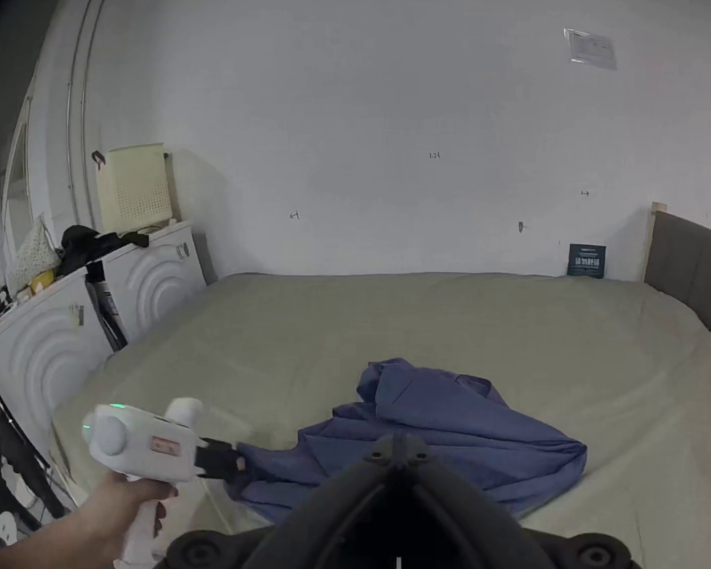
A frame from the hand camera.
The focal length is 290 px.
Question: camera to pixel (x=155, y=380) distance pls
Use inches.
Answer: 25.6 inches

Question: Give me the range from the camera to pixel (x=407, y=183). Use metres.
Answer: 1.083 metres

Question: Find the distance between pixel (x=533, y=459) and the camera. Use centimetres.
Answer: 28.0 centimetres

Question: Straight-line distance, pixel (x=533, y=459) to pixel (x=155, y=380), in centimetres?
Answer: 88.0 centimetres

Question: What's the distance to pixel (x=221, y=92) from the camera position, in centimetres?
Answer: 119.0 centimetres

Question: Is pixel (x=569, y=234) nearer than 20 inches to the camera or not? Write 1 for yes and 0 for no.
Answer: 0

